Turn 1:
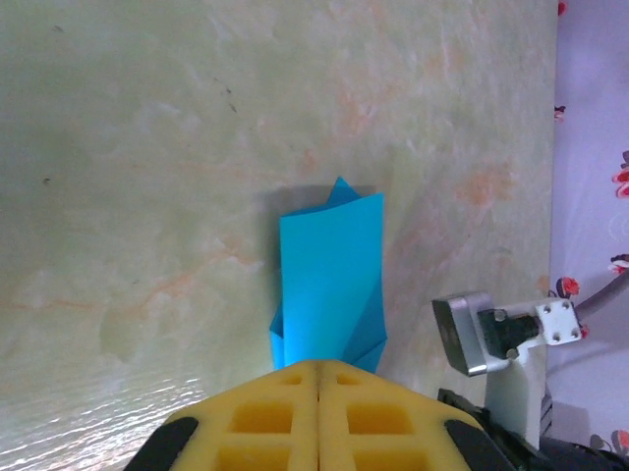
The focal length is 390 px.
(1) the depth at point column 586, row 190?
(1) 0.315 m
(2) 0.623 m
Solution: 2
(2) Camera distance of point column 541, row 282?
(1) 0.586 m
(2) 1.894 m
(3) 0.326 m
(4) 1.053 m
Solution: 1
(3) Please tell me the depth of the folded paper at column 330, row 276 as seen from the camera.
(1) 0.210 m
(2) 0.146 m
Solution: 1
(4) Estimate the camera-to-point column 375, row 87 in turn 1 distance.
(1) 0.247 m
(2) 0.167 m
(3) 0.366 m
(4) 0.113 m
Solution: 1
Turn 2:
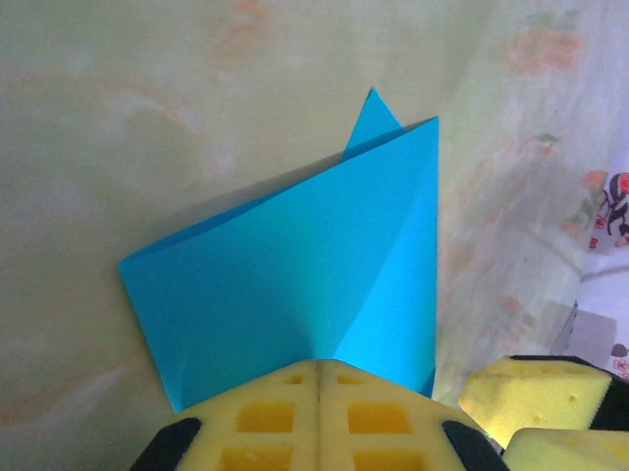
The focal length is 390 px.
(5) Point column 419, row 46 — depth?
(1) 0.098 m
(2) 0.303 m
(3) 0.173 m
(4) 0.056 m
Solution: 1
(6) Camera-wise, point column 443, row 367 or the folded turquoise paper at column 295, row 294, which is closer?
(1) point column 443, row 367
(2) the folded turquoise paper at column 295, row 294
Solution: 2
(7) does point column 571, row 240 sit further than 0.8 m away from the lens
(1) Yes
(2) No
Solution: 2
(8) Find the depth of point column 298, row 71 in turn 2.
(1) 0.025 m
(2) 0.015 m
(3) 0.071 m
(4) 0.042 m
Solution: 3
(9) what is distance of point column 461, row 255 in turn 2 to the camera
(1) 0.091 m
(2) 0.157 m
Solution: 2
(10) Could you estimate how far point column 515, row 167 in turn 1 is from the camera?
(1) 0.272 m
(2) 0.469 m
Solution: 2
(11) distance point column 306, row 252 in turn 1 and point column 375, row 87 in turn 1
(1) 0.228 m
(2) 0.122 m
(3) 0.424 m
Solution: 2
